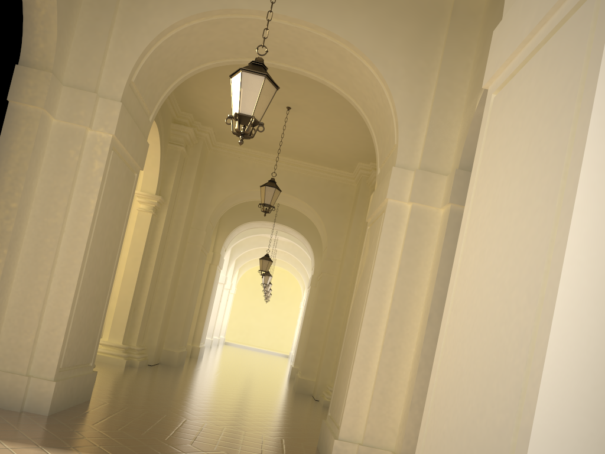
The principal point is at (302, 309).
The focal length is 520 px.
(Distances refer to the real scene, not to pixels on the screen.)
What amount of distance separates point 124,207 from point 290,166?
832 centimetres

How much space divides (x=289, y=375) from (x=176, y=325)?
6.24 meters

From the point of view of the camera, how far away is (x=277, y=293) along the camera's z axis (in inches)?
1645

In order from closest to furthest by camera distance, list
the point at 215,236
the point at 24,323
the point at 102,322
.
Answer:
the point at 24,323 → the point at 102,322 → the point at 215,236

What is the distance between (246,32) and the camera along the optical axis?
7218mm

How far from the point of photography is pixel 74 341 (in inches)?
266

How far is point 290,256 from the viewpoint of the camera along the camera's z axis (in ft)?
107

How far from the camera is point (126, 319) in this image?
1271cm

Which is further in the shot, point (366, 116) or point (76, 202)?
point (366, 116)

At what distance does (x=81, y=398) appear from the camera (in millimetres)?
7358

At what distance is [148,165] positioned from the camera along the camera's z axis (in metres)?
12.6

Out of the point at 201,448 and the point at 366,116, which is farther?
the point at 366,116

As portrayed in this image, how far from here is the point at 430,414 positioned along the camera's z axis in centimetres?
340

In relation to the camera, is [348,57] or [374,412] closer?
[374,412]

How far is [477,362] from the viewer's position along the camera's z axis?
110 inches

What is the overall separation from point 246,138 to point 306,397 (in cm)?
999

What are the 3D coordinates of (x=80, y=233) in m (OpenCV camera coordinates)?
(-2.77, -0.95, 6.45)

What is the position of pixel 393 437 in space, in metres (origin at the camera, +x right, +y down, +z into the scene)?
(1.14, 1.61, 6.49)

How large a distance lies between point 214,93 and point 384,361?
8.24 m

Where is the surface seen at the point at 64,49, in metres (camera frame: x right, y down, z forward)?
(-2.90, -3.16, 6.30)

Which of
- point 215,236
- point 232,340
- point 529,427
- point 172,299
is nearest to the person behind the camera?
point 529,427

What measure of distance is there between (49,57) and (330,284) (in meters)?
10.1

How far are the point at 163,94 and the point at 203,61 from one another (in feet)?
2.59
